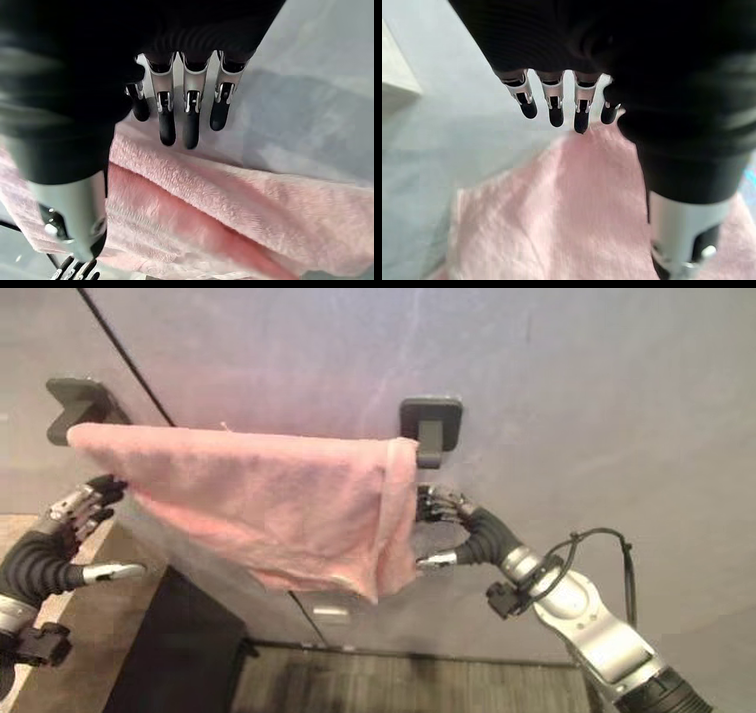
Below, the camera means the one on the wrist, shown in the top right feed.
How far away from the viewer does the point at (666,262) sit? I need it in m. 0.078 meters
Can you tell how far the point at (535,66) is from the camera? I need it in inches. 3.1 inches
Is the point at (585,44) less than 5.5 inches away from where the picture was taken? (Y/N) Y
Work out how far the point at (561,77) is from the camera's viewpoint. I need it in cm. 13.1 centimeters
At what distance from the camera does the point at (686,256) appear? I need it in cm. 7.1 centimeters
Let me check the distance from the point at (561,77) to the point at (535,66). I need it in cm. 5.5 centimeters
